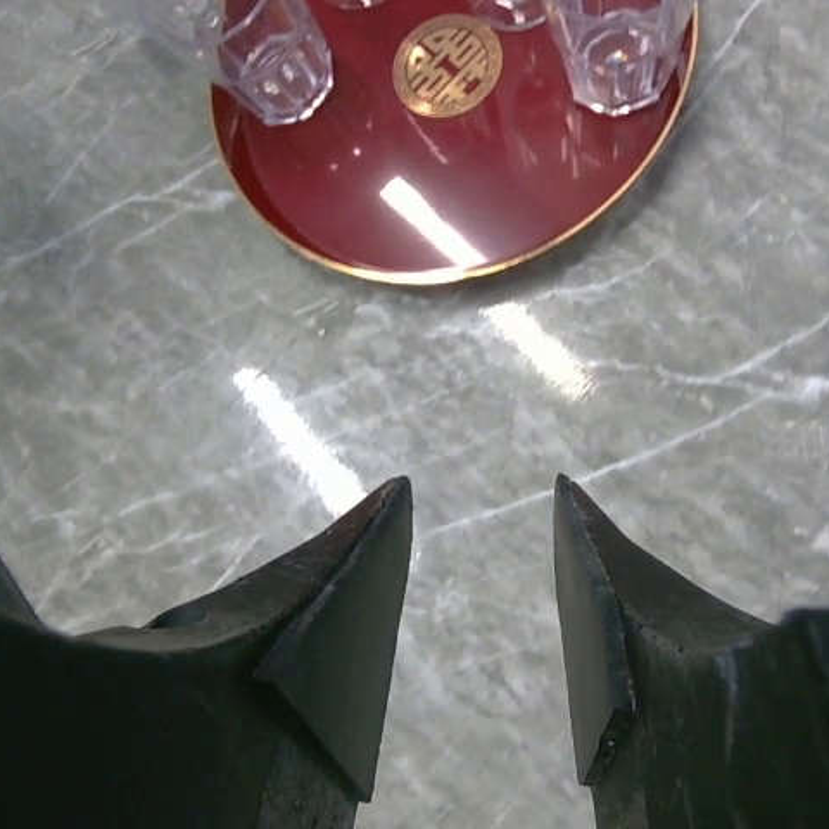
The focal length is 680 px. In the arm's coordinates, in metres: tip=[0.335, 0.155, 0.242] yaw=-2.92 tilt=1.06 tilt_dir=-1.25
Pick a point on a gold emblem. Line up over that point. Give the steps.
Gold emblem: at (446, 69)
Going straight down, the gripper lands at: (572, 517)
Error right in the picture ~ -0.074 m
Error up in the picture ~ 0.277 m
Picture right, in the arm's axes = (cos(yaw), sin(yaw)) = (cos(-2.92), sin(-2.92)) = (-0.976, -0.220)
Picture up, in the arm's axes = (-sin(yaw), cos(yaw)) = (0.220, -0.976)
Move = error right * picture right + error up * picture up = -0.074 * (-0.976, -0.220) + 0.277 * (0.220, -0.976) = (0.133, -0.254) m
Target = tip + move = (0.335, 0.155) + (0.133, -0.254) = (0.468, -0.099) m
Length of the move = sqrt(0.133**2 + (-0.254)**2) = 0.287 m
Lined up before moving (within 0.02 m)? 0.287 >= 0.02, so no
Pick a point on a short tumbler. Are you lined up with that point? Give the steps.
Short tumbler: at (619, 44)
Going straight down, the gripper lands at: (572, 517)
Error right in the picture ~ 0.033 m
Error up in the picture ~ 0.249 m
Picture right, in the arm's axes = (cos(yaw), sin(yaw)) = (cos(-2.92), sin(-2.92)) = (-0.976, -0.220)
Picture up, in the arm's axes = (-sin(yaw), cos(yaw)) = (0.220, -0.976)
Move = error right * picture right + error up * picture up = 0.033 * (-0.976, -0.220) + 0.249 * (0.220, -0.976) = (0.023, -0.250) m
Target = tip + move = (0.335, 0.155) + (0.023, -0.250) = (0.358, -0.095) m
Length of the move = sqrt(0.023**2 + (-0.250)**2) = 0.251 m
Lined up (within 0.02 m)? 0.251 >= 0.02, so no
